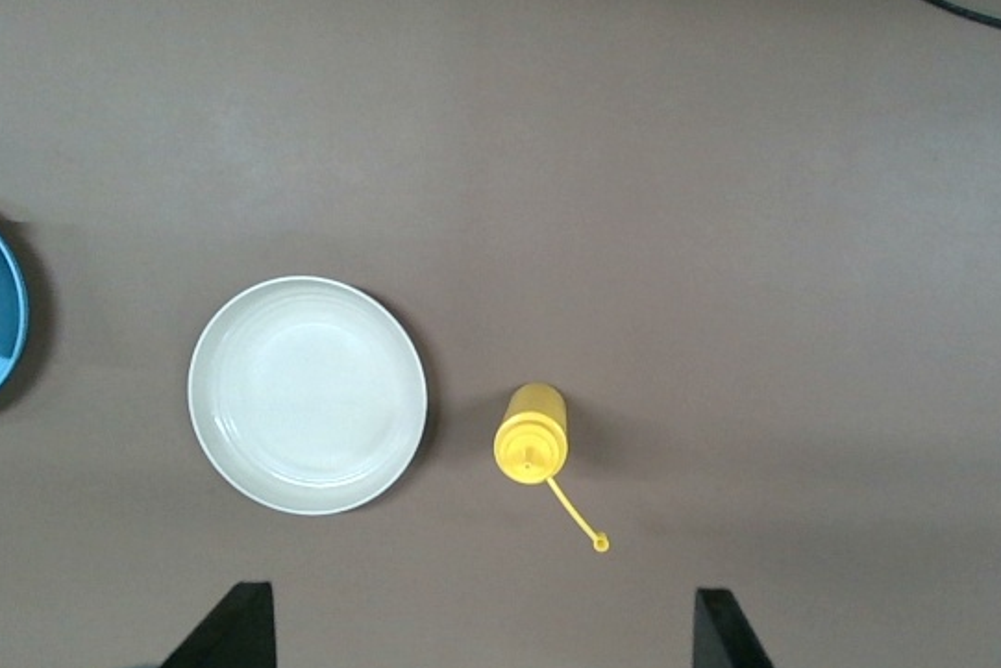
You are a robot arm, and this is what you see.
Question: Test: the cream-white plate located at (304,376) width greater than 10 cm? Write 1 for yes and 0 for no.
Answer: 1

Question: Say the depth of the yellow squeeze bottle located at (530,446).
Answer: approximately 446 mm

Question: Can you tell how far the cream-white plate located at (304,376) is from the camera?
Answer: approximately 600 mm

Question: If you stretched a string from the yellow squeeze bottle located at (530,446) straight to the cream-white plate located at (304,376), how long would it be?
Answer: approximately 248 mm

